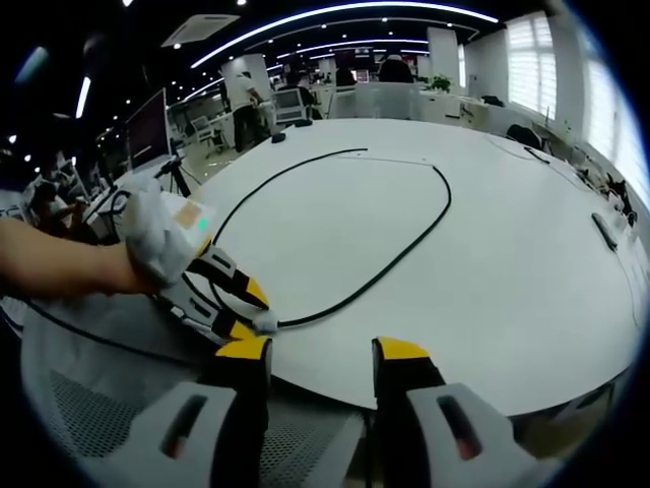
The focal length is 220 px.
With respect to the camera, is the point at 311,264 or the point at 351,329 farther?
the point at 311,264

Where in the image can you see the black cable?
[447, 206]

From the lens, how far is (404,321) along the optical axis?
0.230 metres

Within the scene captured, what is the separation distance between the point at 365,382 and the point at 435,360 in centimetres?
8.1

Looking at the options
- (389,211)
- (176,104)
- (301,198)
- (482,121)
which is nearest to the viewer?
(389,211)

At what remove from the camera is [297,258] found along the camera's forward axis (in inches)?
13.03

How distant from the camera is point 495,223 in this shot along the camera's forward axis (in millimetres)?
316

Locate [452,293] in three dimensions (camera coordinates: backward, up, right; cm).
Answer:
(-24.2, -6.1, 16.8)

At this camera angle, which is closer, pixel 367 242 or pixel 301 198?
pixel 367 242

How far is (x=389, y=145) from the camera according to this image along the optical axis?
2.072 feet

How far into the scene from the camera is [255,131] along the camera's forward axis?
336.6cm

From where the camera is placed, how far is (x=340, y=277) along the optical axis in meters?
0.294

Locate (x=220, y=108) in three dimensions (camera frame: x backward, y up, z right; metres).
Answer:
(-4.180, 3.537, -2.656)

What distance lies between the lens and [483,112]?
2.138 metres

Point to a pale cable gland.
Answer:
[264, 323]

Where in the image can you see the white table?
[508,285]

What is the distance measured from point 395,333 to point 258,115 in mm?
4089

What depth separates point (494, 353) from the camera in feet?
0.558

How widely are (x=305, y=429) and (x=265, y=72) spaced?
5.829m

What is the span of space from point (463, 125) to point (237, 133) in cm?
434.7
